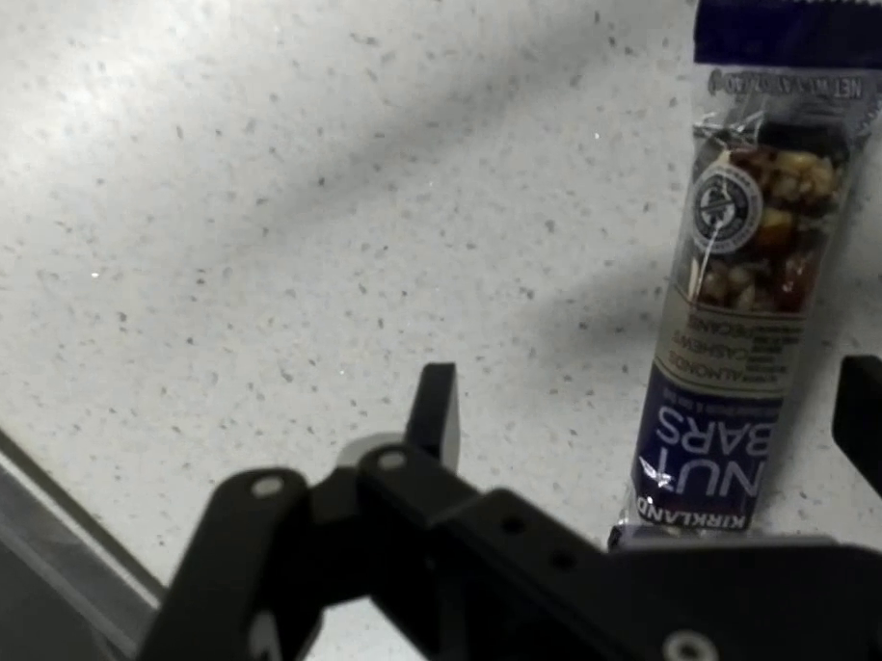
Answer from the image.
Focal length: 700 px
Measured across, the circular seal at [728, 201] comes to 1.5 centimeters.
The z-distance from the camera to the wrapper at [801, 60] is 14.7 centimeters.
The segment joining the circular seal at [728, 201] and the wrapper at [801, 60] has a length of 3.2 centimeters.
